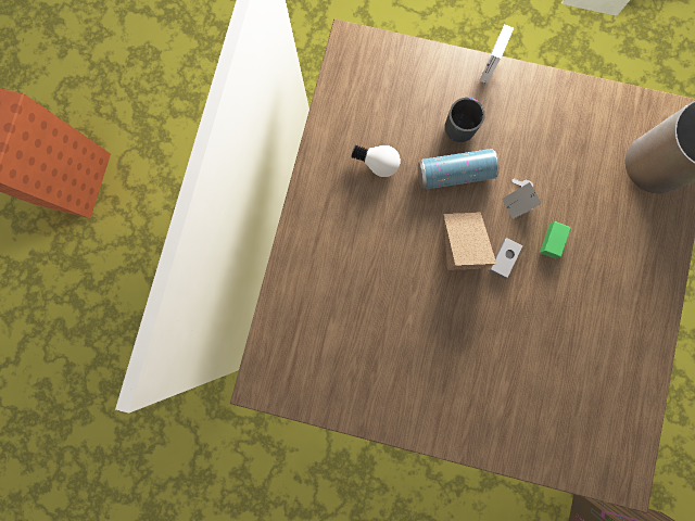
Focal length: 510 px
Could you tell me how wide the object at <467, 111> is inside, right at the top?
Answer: 0.055 m
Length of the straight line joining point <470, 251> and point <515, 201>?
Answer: 0.138 m
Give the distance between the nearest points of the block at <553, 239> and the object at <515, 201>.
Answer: 0.040 m
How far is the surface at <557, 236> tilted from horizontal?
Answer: 1 deg
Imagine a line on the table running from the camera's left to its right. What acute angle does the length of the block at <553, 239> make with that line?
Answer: 69 deg
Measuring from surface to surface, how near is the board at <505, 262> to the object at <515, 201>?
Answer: 0.041 m
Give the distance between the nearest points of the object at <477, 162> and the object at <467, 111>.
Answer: 0.029 m
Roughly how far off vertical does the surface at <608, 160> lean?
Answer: 90 deg
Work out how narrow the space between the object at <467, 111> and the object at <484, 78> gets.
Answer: 0.066 m
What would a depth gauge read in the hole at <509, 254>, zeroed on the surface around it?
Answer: 0.013 m
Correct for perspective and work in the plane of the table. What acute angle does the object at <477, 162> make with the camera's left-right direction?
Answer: 9 deg
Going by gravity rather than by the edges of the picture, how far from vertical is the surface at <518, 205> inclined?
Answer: 37 deg
